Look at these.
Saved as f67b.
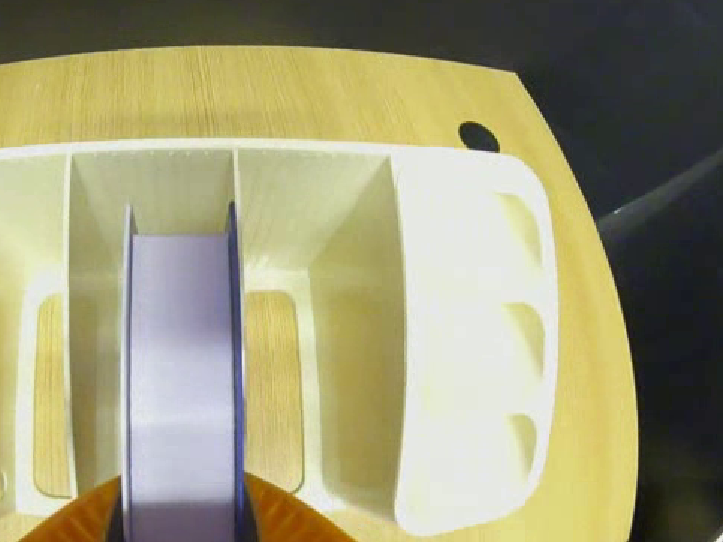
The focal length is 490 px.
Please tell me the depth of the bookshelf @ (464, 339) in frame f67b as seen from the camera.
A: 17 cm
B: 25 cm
B

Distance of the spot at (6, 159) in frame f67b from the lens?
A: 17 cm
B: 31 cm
A

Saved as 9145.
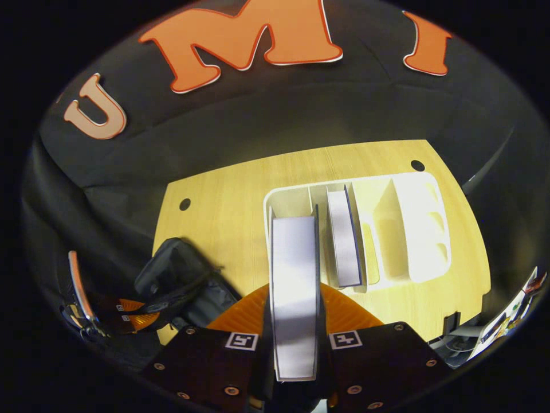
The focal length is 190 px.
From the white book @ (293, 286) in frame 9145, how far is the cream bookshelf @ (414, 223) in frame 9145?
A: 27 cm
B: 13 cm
A

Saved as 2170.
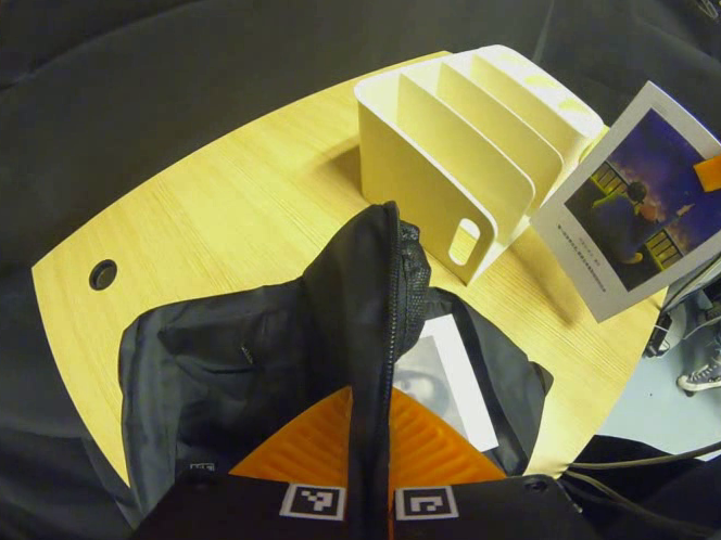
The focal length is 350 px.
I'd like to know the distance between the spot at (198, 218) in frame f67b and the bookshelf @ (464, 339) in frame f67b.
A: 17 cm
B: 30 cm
A

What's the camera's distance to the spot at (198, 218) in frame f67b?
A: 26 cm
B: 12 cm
A

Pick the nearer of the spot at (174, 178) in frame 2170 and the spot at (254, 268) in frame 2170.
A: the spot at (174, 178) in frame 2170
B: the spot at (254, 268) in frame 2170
B

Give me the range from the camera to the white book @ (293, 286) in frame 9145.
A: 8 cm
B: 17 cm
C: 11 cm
C

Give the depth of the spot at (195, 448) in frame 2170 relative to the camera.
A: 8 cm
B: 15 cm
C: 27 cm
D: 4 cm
C

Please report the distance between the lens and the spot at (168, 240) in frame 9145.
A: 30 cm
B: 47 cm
B

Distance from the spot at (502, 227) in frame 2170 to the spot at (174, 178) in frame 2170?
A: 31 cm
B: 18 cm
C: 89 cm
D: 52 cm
D

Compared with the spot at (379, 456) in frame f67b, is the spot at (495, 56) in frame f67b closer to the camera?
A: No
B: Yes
A

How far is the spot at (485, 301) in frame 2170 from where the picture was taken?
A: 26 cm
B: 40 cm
B

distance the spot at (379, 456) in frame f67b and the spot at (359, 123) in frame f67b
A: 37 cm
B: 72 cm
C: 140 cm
A

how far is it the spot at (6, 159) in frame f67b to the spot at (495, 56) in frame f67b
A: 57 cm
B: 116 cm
A

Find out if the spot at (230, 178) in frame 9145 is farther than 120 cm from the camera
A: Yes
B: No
B

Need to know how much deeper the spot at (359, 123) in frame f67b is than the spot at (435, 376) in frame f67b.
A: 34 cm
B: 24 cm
B

